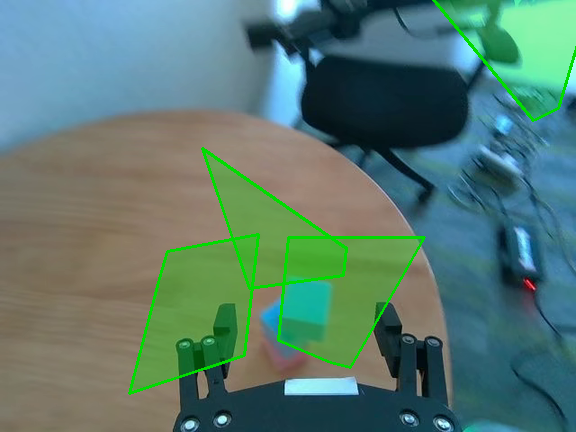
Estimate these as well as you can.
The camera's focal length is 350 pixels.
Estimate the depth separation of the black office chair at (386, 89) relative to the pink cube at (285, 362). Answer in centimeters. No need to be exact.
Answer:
85
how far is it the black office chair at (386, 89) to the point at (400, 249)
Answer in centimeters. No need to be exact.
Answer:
90
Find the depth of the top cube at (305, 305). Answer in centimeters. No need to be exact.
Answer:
23
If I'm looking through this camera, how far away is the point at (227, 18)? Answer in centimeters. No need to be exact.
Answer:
90
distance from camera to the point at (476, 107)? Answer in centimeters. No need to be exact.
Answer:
184
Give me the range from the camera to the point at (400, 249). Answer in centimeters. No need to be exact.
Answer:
36
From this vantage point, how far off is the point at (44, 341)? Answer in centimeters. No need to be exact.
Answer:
30
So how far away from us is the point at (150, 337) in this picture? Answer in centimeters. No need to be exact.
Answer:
30
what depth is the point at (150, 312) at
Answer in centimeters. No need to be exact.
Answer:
32
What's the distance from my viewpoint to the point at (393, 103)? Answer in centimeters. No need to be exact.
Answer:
108
